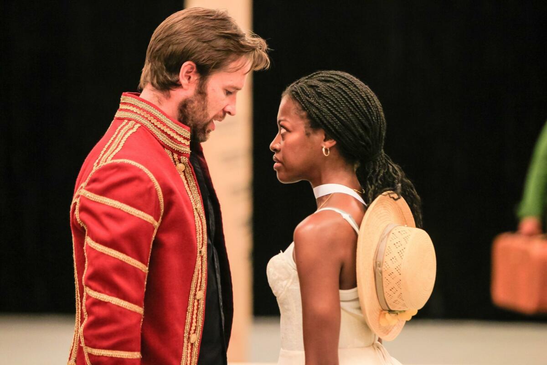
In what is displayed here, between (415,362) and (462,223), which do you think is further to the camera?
(462,223)

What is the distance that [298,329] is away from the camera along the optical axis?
4387mm

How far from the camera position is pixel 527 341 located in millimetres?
11273

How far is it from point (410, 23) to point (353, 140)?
7.95m

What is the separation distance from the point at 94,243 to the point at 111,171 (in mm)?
225

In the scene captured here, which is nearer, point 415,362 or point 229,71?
point 229,71

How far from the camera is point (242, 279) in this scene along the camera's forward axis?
8.83 meters

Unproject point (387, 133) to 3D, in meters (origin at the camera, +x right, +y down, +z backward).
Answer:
(0.93, -0.40, -12.02)

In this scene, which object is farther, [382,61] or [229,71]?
[382,61]

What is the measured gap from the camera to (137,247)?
11.8ft

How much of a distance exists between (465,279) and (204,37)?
28.1 feet

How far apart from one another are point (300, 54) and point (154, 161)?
329 inches

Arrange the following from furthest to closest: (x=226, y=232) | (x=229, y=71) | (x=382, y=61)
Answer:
1. (x=382, y=61)
2. (x=226, y=232)
3. (x=229, y=71)

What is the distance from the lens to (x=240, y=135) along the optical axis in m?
8.80

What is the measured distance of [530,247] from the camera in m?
9.30

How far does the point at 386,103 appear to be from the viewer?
12.1 metres

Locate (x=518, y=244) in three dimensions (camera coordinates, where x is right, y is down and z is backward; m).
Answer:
(1.60, 0.41, -9.55)

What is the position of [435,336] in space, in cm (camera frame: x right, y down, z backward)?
(129, 122, -1161)

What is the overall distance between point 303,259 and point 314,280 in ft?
0.22

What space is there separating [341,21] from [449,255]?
2164 mm

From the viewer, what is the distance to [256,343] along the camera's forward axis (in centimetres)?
1108

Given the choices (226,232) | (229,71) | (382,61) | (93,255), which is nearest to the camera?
(93,255)

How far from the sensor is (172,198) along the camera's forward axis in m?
3.83
